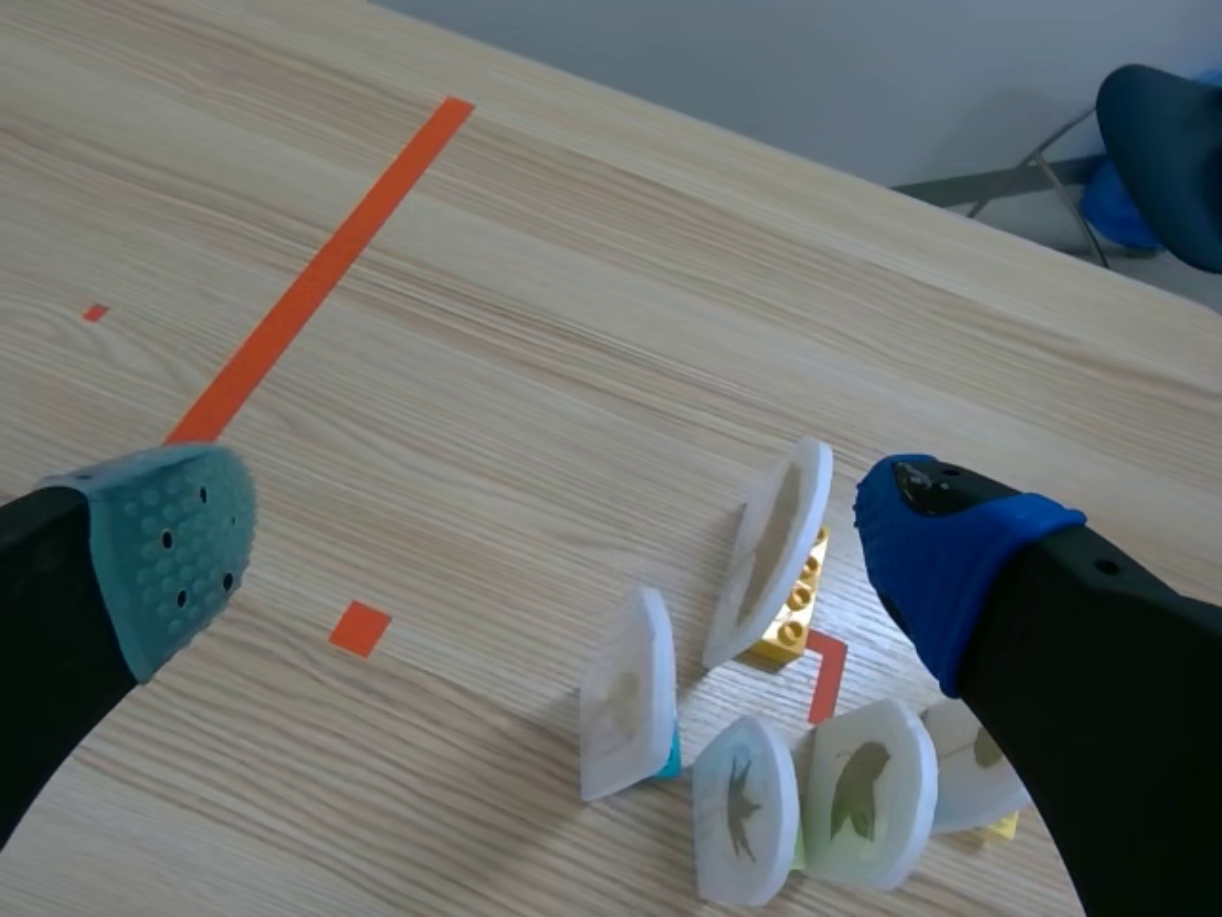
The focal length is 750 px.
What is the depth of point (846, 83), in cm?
120.4
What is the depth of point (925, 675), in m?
0.35
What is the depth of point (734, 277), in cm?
44.8
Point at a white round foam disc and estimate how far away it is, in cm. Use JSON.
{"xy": [783, 516], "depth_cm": 29.5}
